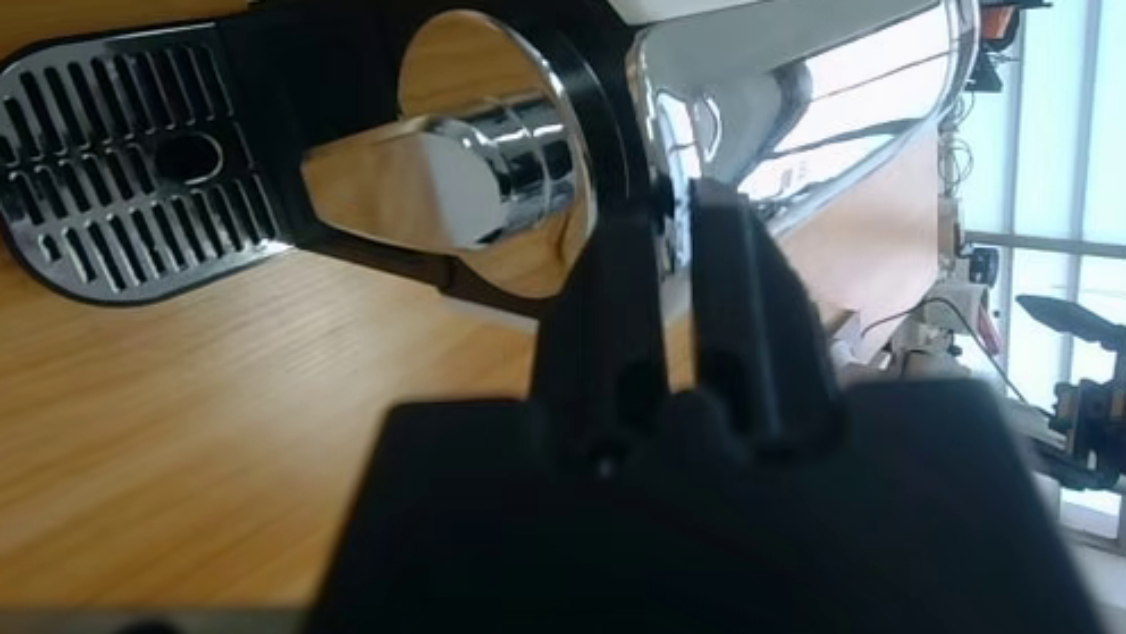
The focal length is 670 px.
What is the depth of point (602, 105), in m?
0.139
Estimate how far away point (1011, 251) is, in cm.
231.0
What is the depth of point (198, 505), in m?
0.265
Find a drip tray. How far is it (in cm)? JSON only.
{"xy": [125, 187], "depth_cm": 21.3}
